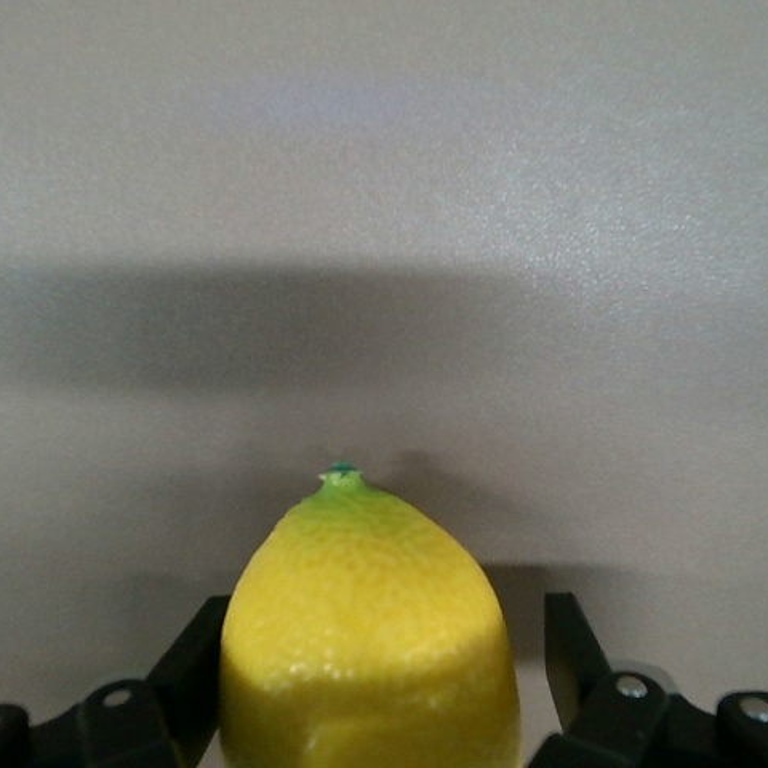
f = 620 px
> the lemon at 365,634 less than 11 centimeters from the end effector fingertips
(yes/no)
yes
